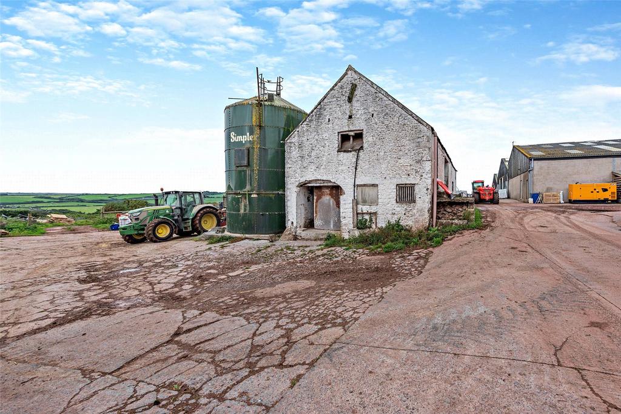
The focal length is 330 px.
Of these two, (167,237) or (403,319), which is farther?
(167,237)

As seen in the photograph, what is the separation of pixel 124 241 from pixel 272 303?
13163mm

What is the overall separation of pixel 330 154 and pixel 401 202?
3.43 m

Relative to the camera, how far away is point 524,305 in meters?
5.06

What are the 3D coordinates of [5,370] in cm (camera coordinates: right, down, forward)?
(-418, 224, 450)

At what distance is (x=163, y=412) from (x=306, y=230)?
36.8 ft

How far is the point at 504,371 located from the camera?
11.3 feet

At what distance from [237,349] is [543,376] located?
143 inches

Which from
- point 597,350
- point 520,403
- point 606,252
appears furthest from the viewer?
point 606,252

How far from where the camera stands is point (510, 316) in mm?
4727

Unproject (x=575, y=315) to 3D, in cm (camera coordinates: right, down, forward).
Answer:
(377, 154, 466)

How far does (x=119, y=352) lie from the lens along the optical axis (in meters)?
4.79

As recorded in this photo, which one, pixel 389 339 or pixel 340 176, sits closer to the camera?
pixel 389 339

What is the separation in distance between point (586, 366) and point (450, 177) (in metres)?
22.6

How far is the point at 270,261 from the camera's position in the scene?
406 inches

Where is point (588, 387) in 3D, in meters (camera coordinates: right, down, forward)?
(2.67, 1.74, 3.15)

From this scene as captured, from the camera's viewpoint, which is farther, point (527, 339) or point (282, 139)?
point (282, 139)

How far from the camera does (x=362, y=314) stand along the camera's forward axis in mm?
5328

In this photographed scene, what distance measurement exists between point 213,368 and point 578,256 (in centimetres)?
848

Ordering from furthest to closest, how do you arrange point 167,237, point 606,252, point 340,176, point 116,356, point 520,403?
point 167,237
point 340,176
point 606,252
point 116,356
point 520,403

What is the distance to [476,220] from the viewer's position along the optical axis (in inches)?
522

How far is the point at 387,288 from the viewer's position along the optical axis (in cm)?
656

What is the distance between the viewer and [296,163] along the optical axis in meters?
14.1
